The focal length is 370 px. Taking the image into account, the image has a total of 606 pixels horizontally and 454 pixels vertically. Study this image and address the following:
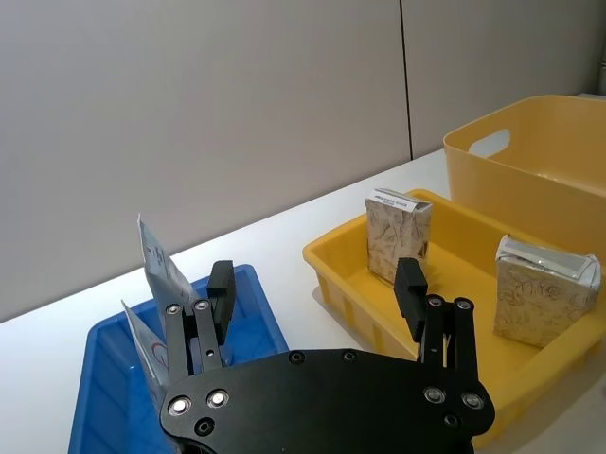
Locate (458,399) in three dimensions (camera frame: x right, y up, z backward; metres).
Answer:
(0.046, -0.050, -0.108)

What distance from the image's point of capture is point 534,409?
10.78 inches

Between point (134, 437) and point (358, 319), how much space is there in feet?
0.728

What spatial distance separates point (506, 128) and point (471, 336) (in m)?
0.409

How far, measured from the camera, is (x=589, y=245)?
0.319m

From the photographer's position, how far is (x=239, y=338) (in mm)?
386

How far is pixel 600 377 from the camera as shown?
11.25 inches

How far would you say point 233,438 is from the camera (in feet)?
0.320

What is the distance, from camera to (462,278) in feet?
1.286

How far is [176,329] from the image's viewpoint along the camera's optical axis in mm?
142

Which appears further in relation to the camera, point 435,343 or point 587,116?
point 587,116

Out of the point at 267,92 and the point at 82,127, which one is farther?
the point at 267,92

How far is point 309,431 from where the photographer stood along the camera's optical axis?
0.099 meters

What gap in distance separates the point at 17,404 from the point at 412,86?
64.4 cm

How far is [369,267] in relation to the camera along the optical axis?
426mm

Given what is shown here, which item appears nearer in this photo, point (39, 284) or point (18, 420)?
point (18, 420)

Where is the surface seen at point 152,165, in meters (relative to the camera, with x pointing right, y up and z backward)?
(-0.188, 0.079, -0.468)

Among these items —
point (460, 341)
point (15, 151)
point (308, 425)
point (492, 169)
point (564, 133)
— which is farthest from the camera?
point (564, 133)

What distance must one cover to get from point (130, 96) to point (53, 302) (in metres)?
0.298

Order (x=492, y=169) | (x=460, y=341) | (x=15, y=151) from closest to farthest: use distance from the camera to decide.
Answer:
1. (x=460, y=341)
2. (x=492, y=169)
3. (x=15, y=151)

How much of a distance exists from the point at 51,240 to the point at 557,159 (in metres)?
0.649

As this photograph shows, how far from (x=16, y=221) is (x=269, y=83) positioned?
1.141 ft

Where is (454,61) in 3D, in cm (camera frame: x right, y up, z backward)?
(24.2, 26.3, -58.8)
